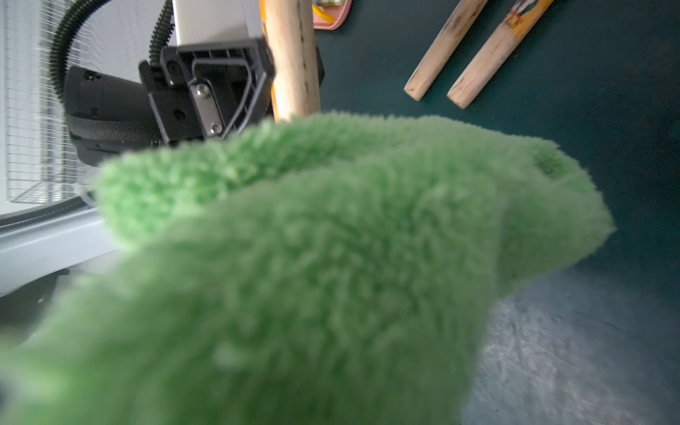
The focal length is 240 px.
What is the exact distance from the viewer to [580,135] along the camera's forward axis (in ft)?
0.592

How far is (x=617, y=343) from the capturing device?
0.160m

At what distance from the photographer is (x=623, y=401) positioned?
0.156 metres

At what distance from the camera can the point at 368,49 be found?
0.360 meters

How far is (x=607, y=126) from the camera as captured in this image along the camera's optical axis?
0.558 feet

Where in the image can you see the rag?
(331,239)

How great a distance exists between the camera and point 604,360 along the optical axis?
0.164m

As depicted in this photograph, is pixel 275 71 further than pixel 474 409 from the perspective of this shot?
No

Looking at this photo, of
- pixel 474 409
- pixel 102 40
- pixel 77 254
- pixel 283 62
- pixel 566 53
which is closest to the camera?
pixel 283 62

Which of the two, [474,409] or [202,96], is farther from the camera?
[474,409]

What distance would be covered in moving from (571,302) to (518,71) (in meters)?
0.184

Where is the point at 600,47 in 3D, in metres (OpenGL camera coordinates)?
(0.189, 0.111, -0.175)

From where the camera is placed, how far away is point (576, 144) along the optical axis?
0.182 meters

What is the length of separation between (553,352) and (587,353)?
0.064 feet

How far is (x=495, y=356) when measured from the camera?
212mm

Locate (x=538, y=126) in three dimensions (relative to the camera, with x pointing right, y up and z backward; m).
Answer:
(0.163, 0.064, -0.200)

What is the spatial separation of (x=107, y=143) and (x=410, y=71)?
1.001 ft

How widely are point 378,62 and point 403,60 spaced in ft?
0.156
